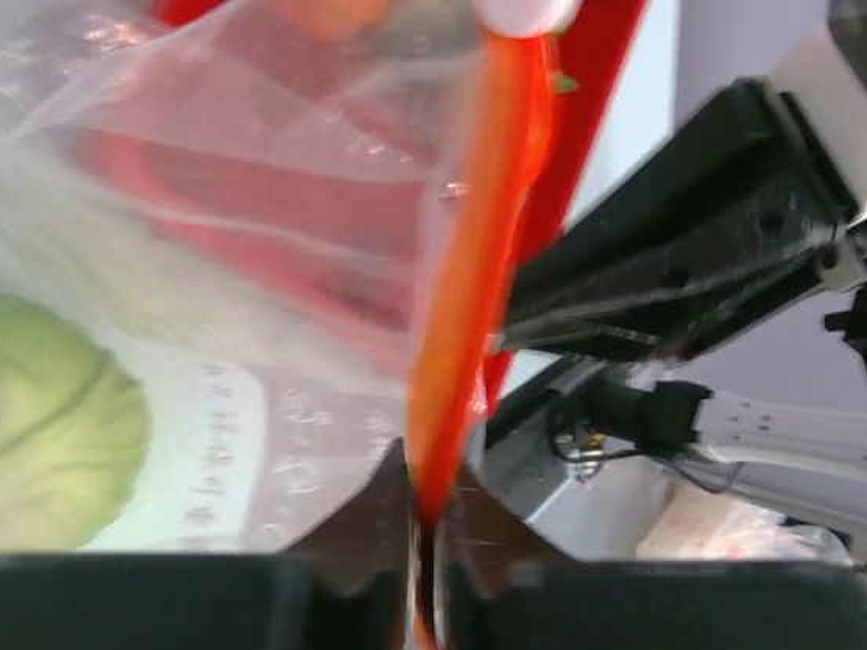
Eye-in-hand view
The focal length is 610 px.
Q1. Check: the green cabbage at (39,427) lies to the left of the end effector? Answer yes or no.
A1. Yes.

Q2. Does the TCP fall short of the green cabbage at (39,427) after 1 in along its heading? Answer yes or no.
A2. Yes.

